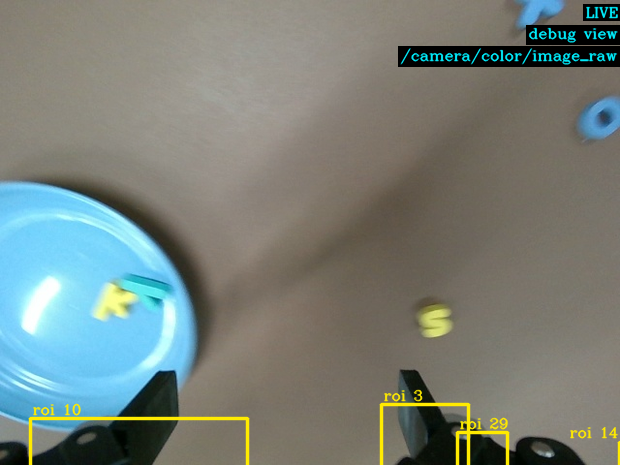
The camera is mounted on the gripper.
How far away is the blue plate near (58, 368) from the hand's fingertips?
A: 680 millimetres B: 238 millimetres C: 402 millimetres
B

